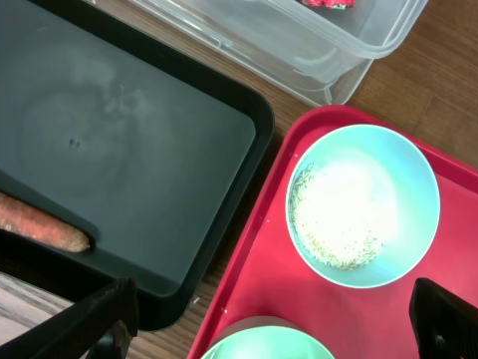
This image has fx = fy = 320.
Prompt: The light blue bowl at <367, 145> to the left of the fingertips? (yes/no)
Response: no

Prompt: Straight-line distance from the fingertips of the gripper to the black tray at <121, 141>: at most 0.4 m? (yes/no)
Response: yes

